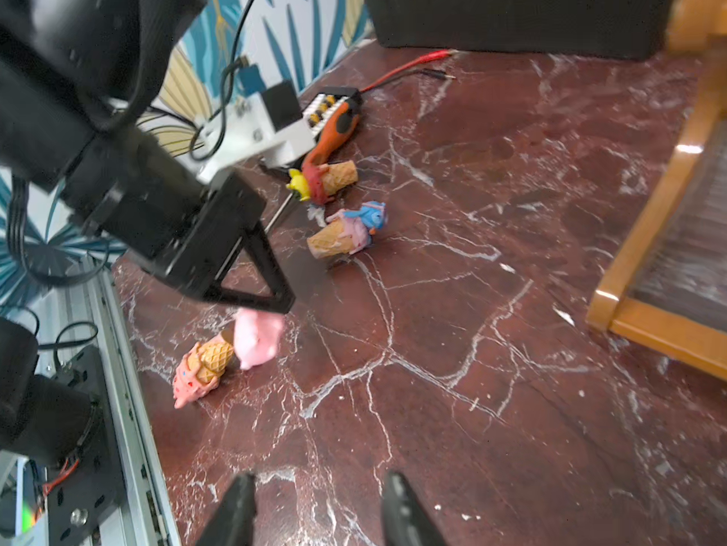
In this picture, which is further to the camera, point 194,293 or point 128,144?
point 194,293

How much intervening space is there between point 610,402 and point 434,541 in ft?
0.66

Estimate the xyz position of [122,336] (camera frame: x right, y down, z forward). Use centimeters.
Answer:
(-28.5, 7.0, 41.4)

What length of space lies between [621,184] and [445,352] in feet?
0.57

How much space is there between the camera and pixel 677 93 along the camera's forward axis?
0.33 metres

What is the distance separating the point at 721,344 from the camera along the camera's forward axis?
208 mm

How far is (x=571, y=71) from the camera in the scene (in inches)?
15.32

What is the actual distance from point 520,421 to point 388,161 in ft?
0.88

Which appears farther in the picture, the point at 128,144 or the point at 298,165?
the point at 298,165

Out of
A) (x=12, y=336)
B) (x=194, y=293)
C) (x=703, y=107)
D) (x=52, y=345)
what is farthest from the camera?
(x=52, y=345)

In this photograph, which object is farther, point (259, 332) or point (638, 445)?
point (259, 332)

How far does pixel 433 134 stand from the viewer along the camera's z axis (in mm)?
413

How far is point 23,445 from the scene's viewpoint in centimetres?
28.4

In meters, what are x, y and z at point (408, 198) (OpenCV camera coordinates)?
(0.040, -0.066, 0.372)

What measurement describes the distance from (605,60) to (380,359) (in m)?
0.33

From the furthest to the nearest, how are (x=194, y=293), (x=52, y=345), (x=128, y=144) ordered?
(x=52, y=345) > (x=194, y=293) > (x=128, y=144)

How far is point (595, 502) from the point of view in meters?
0.21

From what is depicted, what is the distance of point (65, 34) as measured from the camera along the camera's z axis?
135 mm

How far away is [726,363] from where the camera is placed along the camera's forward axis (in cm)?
20.3

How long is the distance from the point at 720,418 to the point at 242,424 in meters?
0.29

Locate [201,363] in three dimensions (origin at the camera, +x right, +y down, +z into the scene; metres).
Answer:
(-0.137, 0.071, 0.302)

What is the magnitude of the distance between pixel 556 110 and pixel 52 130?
38.5 centimetres

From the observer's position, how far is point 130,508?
0.29 metres
